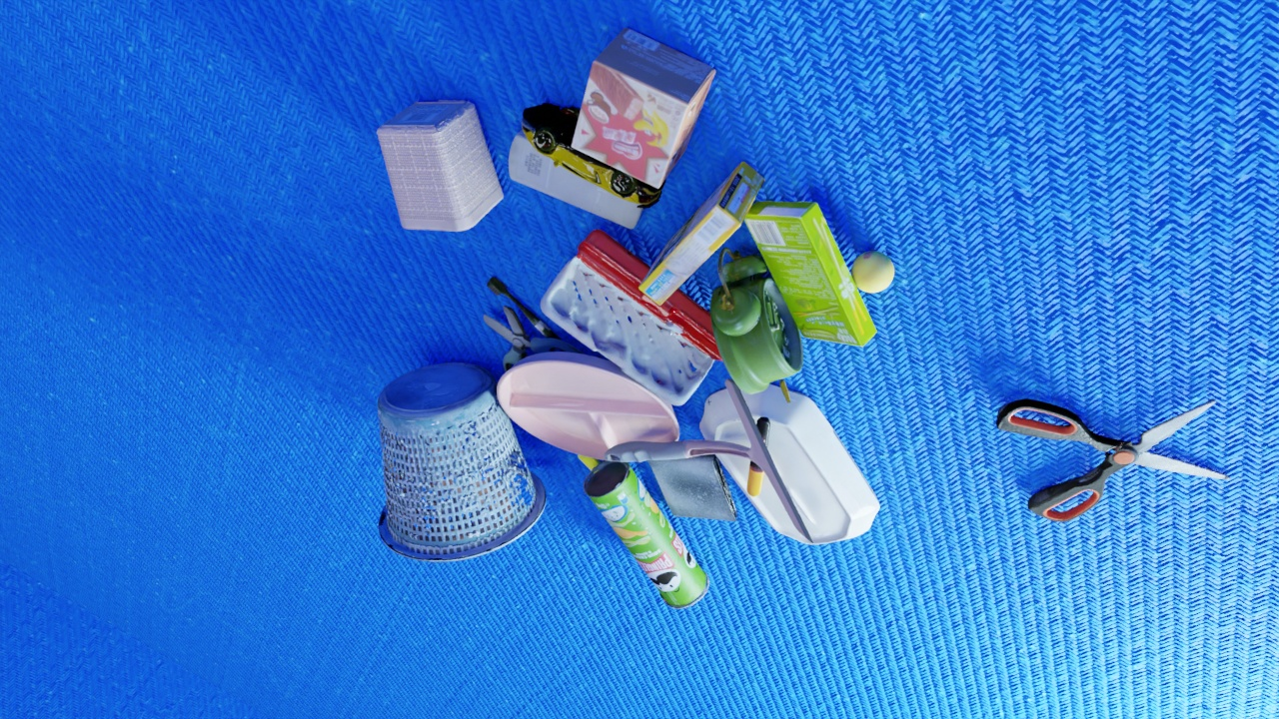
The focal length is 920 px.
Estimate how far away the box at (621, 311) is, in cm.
99.0
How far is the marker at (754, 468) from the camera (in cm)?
106.7
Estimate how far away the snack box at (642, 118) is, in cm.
83.5
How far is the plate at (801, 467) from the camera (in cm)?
110.5
